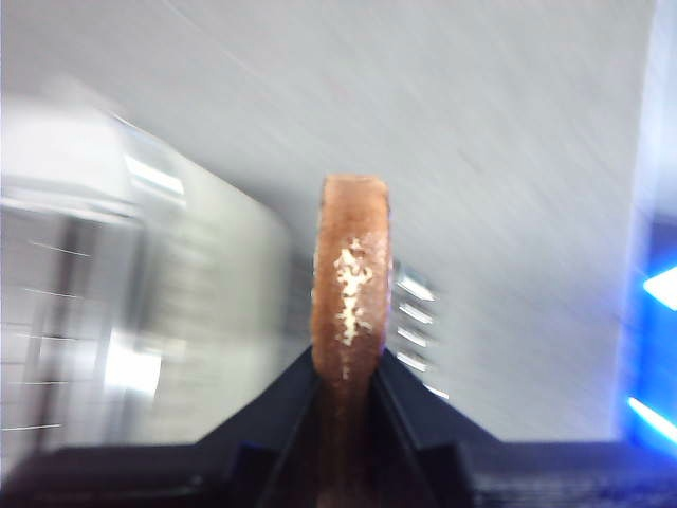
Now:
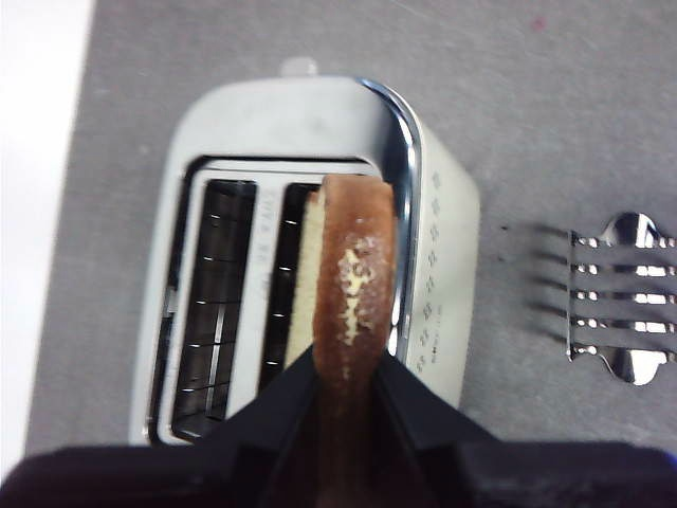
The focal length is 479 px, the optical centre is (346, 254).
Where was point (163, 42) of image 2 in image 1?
[3, 53]
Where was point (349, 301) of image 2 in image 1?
moved
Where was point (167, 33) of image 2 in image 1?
[8, 45]
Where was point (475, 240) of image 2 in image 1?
[272, 274]
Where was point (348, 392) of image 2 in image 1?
moved
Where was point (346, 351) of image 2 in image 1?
moved
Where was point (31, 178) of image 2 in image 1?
out of view
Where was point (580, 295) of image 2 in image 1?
hidden
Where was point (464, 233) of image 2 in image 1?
[253, 267]
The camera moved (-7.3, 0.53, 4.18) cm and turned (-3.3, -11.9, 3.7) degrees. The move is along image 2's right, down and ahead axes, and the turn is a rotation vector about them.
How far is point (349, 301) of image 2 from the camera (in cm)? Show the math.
Match in image 1: it moved, so can't triangulate
Depth by eye ~ 10.0 cm
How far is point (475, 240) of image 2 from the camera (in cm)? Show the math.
Match in image 1: (272, 274)
Lens distortion: small
Corrected for the turn = (272, 274) rotated by (3.3, 11.9, -3.7) degrees = (373, 248)
Shift in x = 373 - 475 = -102 px
Pixels from centre = 373 - 346 = 27 px
Depth = (focal length * move right - pixels from centre * move ahead) / shift = (479 * (-7.3) - 27 * 4.18) / (-102) = (-3496.7 - 112.86) / (-102) = -3609.56 / (-102) = 35.4 cm
